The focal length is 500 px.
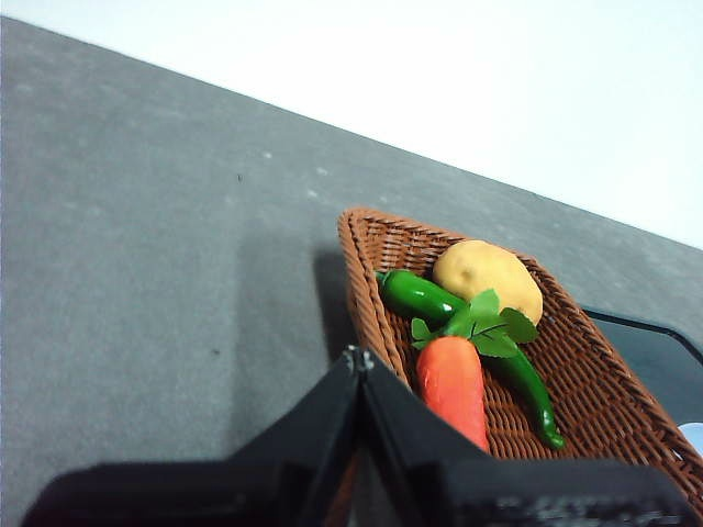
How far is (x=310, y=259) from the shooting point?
16.35 inches

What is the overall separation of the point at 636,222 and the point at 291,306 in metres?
0.831

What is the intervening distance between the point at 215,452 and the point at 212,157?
0.340 meters

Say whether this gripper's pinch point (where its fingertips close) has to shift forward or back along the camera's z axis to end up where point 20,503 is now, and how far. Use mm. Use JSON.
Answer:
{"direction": "forward", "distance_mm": 66}

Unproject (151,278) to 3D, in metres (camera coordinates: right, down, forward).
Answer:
(-0.134, 0.009, 0.321)

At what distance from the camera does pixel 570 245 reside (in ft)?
2.343

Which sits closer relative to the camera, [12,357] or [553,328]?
[12,357]

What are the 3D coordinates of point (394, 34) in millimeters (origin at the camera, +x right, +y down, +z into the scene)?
(48, -319, 694)

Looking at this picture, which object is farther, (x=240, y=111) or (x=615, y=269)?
(x=615, y=269)

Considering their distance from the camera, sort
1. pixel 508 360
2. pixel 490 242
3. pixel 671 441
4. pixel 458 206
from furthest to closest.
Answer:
pixel 458 206
pixel 490 242
pixel 508 360
pixel 671 441

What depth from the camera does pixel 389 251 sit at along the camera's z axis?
0.399 metres

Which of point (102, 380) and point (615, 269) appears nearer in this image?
point (102, 380)

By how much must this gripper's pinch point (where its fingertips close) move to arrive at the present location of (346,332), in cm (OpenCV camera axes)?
(-1.0, 1.9, 23.0)

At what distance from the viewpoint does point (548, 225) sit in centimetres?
75.4

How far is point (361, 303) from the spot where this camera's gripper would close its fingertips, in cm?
16.0

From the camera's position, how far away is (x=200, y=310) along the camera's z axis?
0.315 metres

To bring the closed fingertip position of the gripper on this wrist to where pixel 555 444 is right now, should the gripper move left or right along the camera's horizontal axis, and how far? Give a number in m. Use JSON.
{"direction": "right", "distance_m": 0.120}

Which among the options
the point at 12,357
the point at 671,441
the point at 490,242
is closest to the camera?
the point at 12,357

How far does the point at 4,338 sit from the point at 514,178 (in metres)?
0.773

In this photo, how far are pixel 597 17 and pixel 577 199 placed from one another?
0.303 m

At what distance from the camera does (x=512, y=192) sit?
0.823 m

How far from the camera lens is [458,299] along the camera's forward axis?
14.41 inches

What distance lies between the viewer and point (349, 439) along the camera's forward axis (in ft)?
0.354

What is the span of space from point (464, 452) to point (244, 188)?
42.7 cm

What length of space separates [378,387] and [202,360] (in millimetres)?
201

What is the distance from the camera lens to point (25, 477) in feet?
0.649

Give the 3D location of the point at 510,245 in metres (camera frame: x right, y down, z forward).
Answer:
(0.188, -0.024, 0.623)
